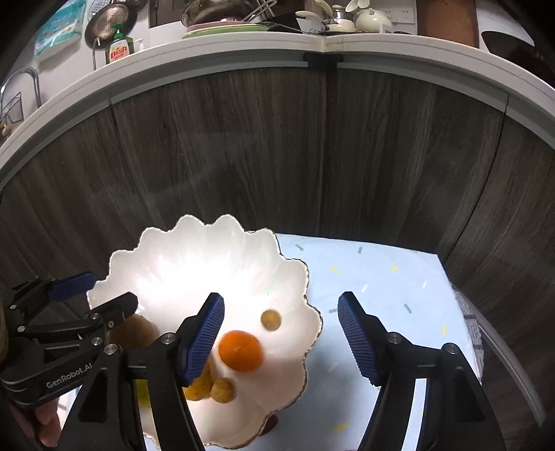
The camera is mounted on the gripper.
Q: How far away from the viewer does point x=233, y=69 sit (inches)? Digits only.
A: 11.4
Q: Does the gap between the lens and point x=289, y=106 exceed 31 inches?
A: no
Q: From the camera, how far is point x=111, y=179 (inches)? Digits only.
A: 11.7
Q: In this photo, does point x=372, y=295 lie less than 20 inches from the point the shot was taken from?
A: yes
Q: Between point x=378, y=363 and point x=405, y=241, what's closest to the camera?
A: point x=378, y=363
